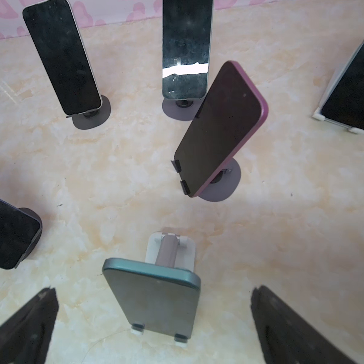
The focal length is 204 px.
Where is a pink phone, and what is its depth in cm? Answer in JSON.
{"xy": [222, 126], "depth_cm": 20.7}
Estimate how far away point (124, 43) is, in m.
0.494
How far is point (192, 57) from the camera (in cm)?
30.4
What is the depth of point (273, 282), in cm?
25.1
